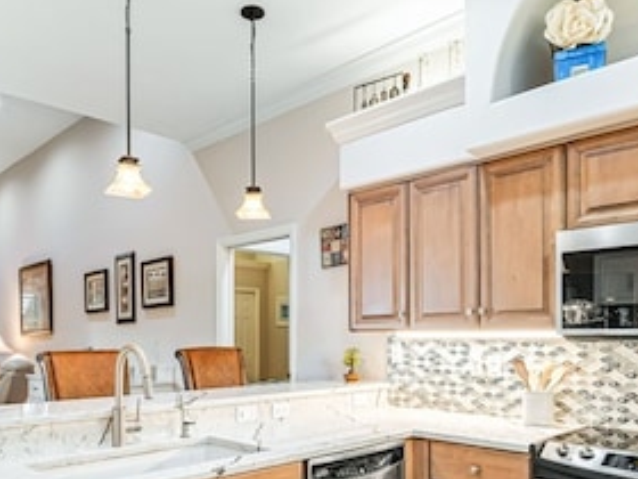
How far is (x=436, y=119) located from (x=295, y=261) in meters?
1.48

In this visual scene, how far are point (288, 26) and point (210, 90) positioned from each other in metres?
0.94

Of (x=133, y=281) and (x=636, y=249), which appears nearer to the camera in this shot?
(x=636, y=249)

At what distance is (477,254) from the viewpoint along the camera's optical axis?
9.30ft

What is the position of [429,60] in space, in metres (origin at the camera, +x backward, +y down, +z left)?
(-3.56, -0.97, -0.60)

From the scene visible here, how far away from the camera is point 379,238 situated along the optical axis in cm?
323

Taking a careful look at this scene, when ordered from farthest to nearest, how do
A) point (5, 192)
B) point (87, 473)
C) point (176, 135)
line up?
point (5, 192) > point (176, 135) > point (87, 473)

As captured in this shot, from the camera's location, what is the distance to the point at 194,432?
7.83ft

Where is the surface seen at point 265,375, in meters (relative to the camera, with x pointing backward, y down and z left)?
(-6.27, 1.54, 0.61)

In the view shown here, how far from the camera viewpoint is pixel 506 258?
2.74 meters

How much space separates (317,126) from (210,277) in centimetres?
162

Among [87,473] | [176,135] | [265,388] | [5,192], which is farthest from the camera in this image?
[5,192]

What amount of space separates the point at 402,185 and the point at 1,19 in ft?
7.46

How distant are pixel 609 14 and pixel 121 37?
2.40m

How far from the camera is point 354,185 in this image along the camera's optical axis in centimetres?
331

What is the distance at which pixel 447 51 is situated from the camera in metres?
3.49

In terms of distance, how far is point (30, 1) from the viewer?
301cm

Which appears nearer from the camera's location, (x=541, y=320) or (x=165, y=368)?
(x=541, y=320)

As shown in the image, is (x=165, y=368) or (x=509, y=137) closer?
(x=509, y=137)

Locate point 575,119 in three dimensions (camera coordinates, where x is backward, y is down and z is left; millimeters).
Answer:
(-2490, -439, -991)

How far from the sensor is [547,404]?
2.71 metres

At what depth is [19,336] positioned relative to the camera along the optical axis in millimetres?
7893

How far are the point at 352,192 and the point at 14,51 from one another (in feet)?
6.98
